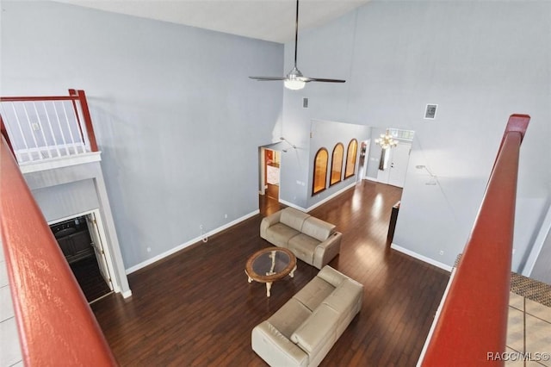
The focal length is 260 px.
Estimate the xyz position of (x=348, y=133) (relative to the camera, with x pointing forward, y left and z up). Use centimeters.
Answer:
(1017, -283, 192)

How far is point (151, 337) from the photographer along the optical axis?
14.6ft

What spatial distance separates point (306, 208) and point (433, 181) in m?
4.01

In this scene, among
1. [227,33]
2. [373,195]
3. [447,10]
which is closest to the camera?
[447,10]

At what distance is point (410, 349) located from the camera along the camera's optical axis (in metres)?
4.30

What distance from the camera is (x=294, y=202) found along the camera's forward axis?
915cm

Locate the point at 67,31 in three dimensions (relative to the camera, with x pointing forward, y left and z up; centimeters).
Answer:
(413, 328, 240)

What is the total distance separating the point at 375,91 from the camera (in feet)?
20.4

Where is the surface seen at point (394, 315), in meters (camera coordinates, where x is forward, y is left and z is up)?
(4.92, -2.24, -2.49)

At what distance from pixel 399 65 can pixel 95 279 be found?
26.8ft

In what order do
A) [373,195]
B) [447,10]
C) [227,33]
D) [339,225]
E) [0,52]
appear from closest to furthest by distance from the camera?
[0,52], [447,10], [227,33], [339,225], [373,195]

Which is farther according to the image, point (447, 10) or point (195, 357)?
point (447, 10)

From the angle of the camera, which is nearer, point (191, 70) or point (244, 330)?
point (244, 330)

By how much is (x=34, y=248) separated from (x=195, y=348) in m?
4.65

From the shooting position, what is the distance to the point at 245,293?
538 cm

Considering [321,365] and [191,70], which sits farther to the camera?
[191,70]

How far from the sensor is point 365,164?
12281mm

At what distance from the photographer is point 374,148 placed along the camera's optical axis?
12.1 m

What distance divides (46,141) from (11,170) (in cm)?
444

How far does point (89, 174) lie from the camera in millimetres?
4246

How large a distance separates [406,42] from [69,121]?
667cm

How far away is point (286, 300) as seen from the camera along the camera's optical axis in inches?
205

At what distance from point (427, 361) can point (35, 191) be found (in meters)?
5.26
